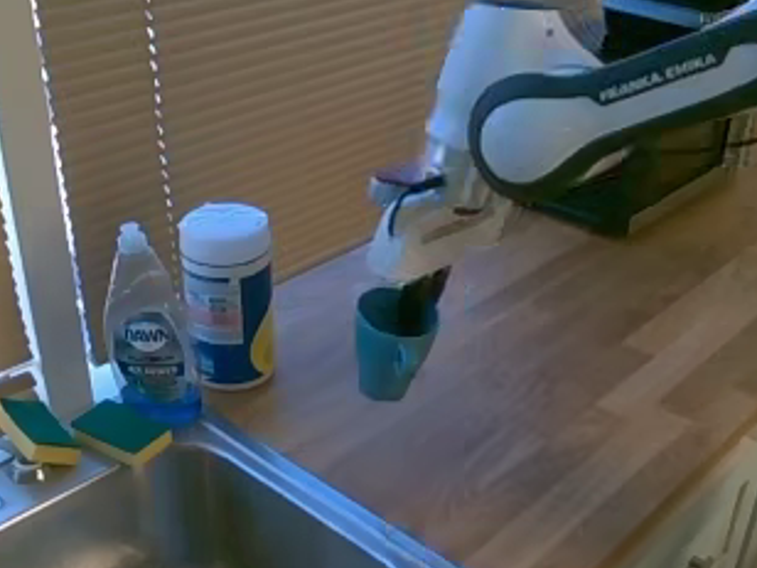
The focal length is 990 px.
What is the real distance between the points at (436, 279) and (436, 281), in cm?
0.4
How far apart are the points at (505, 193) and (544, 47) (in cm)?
14.4
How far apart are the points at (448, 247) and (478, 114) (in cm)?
19.3
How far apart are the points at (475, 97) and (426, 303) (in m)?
0.225
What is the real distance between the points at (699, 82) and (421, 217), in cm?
26.7
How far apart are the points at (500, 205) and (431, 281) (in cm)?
11.0
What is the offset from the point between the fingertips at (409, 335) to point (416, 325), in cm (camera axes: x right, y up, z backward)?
0.5, 1.0, 2.3
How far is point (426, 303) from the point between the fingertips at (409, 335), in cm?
5.0
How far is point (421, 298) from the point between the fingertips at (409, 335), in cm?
5.8
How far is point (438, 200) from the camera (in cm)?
90.8
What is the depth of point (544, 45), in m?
0.839
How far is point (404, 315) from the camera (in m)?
1.017
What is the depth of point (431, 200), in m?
0.903
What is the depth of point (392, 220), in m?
0.883
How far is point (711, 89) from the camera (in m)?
0.693
